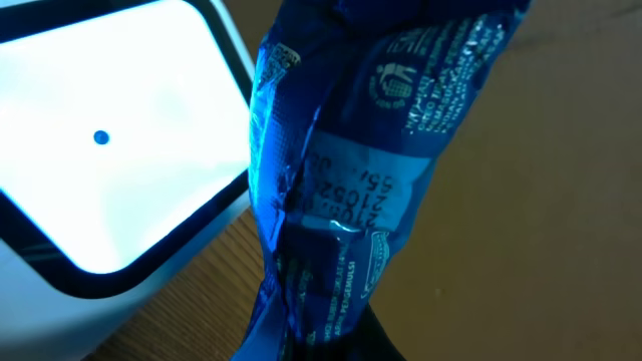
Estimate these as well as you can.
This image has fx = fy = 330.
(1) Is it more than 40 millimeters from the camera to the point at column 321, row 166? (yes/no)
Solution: yes
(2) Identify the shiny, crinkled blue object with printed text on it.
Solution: A plastic wrapper or packet
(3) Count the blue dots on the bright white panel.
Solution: One
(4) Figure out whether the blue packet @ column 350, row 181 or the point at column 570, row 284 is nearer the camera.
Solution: the blue packet @ column 350, row 181
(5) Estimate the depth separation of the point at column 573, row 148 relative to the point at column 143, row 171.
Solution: 83 millimeters
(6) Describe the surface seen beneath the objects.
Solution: It is a brown surface that looks like wood.
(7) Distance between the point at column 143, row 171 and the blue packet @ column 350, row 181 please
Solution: 63 millimeters
